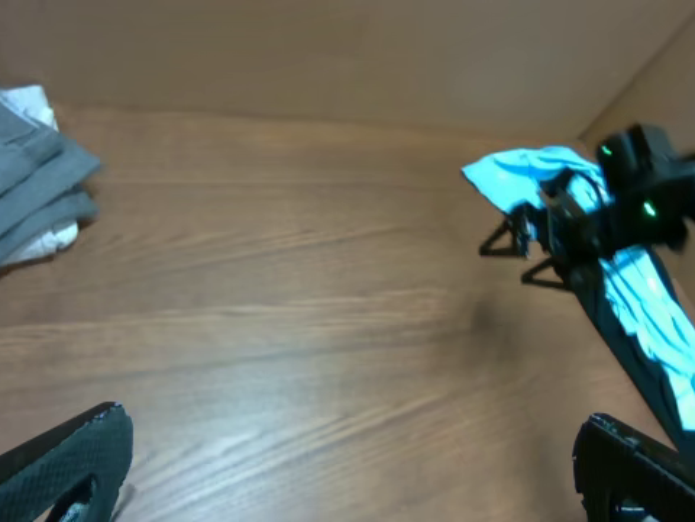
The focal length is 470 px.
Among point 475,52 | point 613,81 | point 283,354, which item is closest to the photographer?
point 283,354

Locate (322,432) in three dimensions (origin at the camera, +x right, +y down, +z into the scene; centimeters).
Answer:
(-3.0, 20.6, 56.5)

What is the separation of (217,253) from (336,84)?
0.374 m

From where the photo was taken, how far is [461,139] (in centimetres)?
99.9

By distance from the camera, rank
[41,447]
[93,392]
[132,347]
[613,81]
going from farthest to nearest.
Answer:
[613,81]
[132,347]
[93,392]
[41,447]

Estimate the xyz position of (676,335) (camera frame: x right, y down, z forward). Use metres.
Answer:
(0.591, 0.134, 0.823)

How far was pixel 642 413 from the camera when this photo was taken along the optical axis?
0.741 meters

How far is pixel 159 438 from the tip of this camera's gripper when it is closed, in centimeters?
48.5

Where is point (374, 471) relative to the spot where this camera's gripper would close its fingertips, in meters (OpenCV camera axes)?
(0.031, 0.218, 0.464)

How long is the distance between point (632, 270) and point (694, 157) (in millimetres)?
512

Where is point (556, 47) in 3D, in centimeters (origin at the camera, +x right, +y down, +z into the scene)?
(39.3, -40.1, 87.0)

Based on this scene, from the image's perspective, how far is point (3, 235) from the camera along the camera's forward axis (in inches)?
20.47

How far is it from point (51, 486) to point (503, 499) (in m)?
0.633

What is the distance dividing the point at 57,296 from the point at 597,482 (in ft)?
1.998

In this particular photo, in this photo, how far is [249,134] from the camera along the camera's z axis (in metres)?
0.805

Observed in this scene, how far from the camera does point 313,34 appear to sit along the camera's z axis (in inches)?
28.49

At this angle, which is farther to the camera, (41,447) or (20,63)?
(20,63)

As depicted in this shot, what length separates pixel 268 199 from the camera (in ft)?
2.425

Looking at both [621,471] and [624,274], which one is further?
[624,274]

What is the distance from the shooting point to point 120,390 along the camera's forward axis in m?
0.521

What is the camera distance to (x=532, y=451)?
0.642 metres

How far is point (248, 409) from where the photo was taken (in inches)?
21.76

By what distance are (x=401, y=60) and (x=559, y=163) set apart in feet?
1.361

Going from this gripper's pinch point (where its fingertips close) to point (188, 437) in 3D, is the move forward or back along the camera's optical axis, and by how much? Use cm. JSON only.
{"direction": "forward", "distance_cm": 42.1}

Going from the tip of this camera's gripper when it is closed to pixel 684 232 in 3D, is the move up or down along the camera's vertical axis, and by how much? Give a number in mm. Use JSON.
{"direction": "up", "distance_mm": 63}

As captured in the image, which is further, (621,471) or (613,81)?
(613,81)

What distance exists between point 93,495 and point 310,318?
0.565 meters
